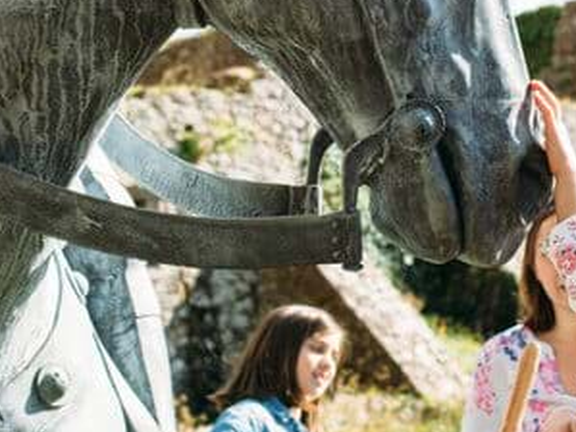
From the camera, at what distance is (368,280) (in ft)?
38.4

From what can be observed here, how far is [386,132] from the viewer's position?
4.91 ft

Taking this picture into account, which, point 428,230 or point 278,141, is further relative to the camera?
point 278,141

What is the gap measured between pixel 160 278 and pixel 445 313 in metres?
5.10

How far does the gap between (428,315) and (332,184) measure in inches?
122

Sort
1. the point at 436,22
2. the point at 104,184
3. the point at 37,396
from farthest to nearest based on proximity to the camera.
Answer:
the point at 104,184 > the point at 37,396 > the point at 436,22

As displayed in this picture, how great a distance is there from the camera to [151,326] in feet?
7.92

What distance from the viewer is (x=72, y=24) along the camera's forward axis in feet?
5.35

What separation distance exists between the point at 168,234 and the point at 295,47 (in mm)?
258

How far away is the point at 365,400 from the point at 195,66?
7981 millimetres

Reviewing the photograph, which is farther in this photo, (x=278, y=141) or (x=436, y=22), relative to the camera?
(x=278, y=141)

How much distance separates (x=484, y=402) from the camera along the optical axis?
3.68 m

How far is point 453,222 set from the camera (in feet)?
4.92

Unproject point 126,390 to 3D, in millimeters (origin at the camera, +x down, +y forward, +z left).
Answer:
(260, 2153, 240)

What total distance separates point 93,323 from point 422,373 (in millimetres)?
8747

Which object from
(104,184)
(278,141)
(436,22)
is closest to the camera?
(436,22)

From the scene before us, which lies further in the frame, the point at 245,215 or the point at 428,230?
the point at 245,215

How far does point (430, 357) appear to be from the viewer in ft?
36.7

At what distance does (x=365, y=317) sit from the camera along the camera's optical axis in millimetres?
11064

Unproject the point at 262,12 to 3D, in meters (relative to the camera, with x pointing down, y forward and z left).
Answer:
(-0.23, 1.55, 0.03)

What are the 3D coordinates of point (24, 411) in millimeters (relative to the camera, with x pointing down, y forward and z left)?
(251, 1866, 337)

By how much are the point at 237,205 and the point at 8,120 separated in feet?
1.23

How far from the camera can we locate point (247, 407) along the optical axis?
386 centimetres
